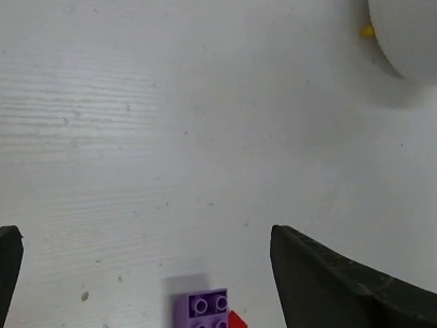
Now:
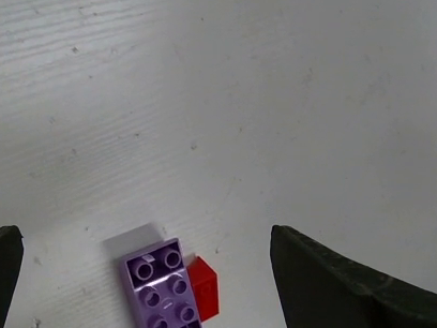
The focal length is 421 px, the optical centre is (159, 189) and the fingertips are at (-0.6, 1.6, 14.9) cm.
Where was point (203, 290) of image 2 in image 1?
out of view
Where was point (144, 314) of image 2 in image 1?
out of view
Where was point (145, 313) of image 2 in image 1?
out of view
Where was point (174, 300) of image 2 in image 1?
out of view
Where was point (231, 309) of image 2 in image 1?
out of view
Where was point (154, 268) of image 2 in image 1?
[208, 306]
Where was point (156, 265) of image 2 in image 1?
[209, 304]
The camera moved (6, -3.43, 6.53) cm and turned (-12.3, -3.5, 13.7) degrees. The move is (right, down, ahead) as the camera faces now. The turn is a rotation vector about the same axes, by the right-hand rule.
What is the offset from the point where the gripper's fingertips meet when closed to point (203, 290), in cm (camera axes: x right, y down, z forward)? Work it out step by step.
Match in image 1: out of view, so can't triangulate
Estimated depth: about 23.2 cm
Right of the camera = (x - centre x) * depth / focal length = (203 - 159) * 23.2 / 421 = 2.4 cm
Down from the camera = (y - centre y) * depth / focal length = (290 - 189) * 23.2 / 421 = 5.6 cm
From the fingertips = (right, down, depth) - fingertips = (2.4, 5.6, 23.2) - (-0.6, 1.6, 14.9) = (3.0, 4.0, 8.3) cm
Between the fingers? no
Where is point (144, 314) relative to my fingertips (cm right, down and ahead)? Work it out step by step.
Match in image 1: out of view, so can't triangulate
Estimated depth: about 21.5 cm
Right of the camera = (x - centre x) * depth / focal length = (144 - 159) * 21.5 / 421 = -0.8 cm
Down from the camera = (y - centre y) * depth / focal length = (314 - 189) * 21.5 / 421 = 6.4 cm
From the fingertips = (right, down, depth) - fingertips = (-0.8, 6.4, 21.5) - (-0.6, 1.6, 14.9) = (-0.2, 4.8, 6.6) cm
Between the fingers? no
